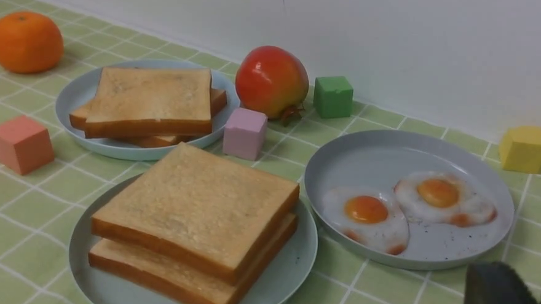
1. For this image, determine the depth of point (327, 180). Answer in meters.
0.523 meters or so.
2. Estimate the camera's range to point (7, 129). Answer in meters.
Close to 0.517 meters.
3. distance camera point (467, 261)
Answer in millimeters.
Around 433 millimeters.
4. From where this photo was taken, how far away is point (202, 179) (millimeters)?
It's about 453 millimeters away.
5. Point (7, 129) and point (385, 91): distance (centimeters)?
roughly 39.3 centimeters
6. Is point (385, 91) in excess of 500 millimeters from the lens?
Yes
